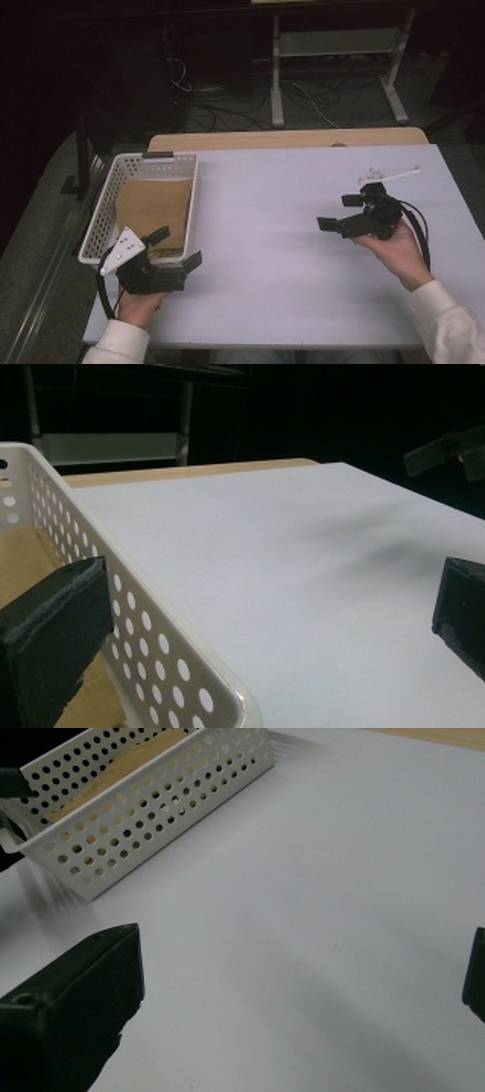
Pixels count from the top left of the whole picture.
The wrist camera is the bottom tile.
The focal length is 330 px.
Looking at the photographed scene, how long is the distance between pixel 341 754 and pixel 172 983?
1.008 feet

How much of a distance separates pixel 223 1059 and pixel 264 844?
0.640 ft

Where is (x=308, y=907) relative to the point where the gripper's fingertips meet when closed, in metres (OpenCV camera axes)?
(0.033, -0.008, 0.141)

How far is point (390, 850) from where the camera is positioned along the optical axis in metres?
0.256

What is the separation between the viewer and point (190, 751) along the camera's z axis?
0.330 m

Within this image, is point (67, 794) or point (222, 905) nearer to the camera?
point (222, 905)

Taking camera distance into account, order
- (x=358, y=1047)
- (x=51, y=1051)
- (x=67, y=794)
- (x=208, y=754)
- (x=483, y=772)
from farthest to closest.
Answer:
1. (x=67, y=794)
2. (x=208, y=754)
3. (x=483, y=772)
4. (x=358, y=1047)
5. (x=51, y=1051)

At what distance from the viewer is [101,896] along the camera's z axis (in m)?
0.354

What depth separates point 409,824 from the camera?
10.47 inches

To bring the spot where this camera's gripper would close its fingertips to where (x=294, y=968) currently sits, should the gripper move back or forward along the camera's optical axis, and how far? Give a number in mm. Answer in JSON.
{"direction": "forward", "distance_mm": 114}

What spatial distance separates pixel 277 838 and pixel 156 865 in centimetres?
13.2

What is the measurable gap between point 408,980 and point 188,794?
280 millimetres

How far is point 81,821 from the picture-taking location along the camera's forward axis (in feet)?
0.993

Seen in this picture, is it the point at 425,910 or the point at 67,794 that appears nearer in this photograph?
the point at 425,910

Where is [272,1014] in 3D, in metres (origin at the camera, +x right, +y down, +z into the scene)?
(0.019, 0.067, 0.211)

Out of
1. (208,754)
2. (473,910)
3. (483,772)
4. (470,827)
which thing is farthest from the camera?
(208,754)

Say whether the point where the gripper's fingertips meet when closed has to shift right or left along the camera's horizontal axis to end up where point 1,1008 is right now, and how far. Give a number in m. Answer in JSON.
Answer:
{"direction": "left", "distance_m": 0.056}

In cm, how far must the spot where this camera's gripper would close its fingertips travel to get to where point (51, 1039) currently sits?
7.5

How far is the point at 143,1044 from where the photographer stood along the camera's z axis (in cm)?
23.2

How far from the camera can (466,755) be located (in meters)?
0.291

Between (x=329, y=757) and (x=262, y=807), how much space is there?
4.04 inches

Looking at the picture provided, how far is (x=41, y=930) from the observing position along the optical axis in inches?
13.88

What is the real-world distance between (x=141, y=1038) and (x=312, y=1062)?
4.78 inches

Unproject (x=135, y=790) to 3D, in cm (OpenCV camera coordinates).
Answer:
(-10.0, -11.2, 31.9)

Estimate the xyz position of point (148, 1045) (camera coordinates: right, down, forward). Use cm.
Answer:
(-6.3, 9.2, 22.9)

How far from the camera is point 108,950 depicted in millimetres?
74

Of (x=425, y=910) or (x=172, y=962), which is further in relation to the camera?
(x=172, y=962)
